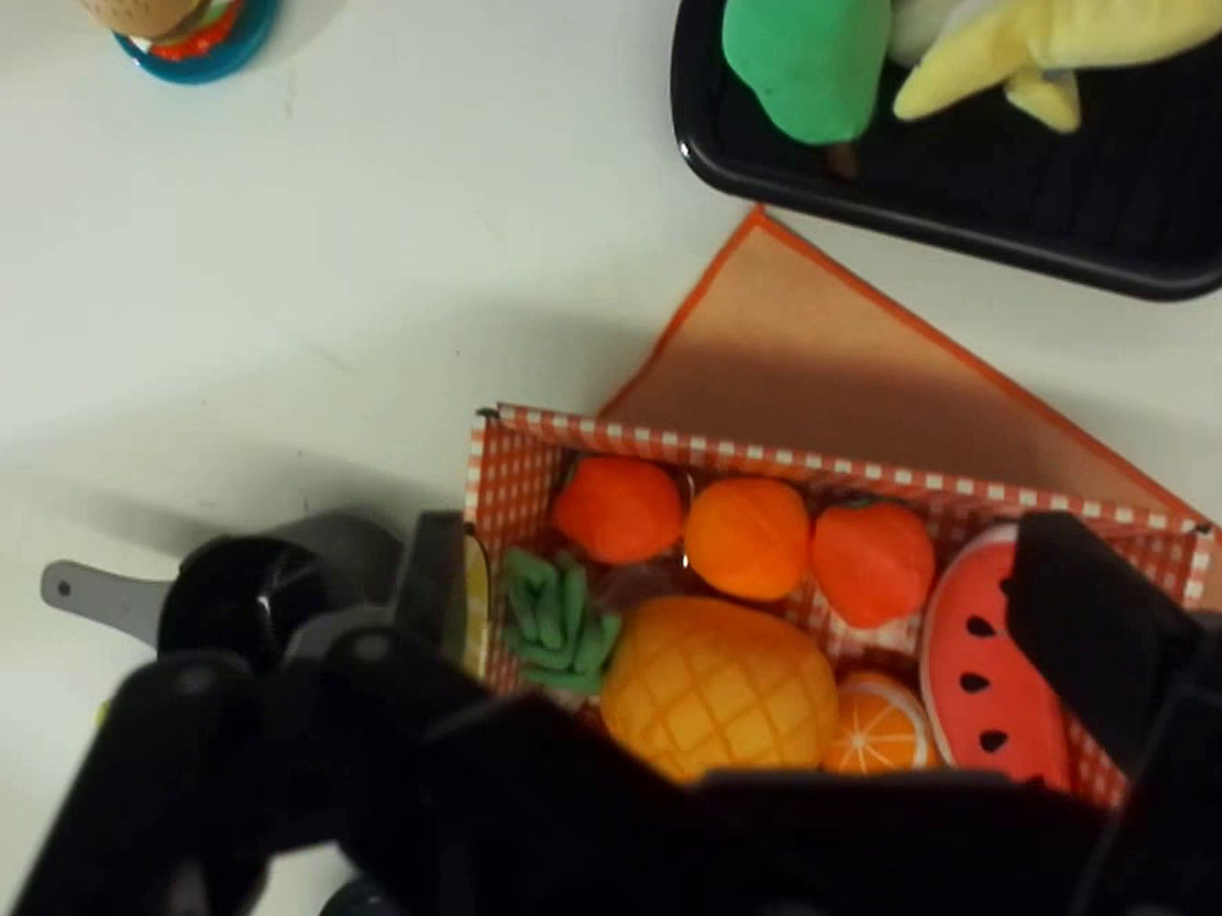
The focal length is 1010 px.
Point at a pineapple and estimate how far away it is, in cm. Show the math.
Pixel: (717, 687)
Opposite edges: (602, 689), (836, 689)
Span in the image = 836 - 602 = 234 px
Physical span ≈ 9.6 cm
Depth = focal length × physical span / span in the image = 1010 × 9.6 / 234 = 41.4 cm
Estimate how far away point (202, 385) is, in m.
0.54
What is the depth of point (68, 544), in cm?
57.0
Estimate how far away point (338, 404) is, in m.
0.52
